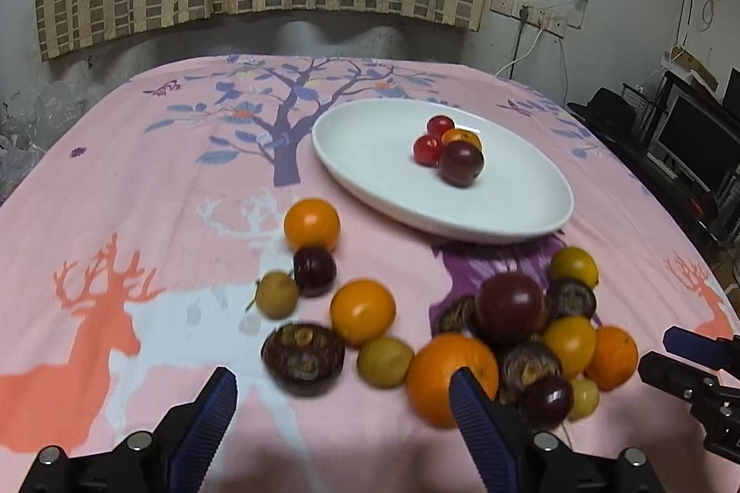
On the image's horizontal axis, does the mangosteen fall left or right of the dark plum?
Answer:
Left
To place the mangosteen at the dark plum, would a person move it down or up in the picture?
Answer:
Up
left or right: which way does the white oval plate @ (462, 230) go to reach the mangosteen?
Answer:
Left
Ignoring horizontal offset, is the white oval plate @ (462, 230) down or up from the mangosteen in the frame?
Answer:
Up
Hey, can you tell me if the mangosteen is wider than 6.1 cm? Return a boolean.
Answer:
False
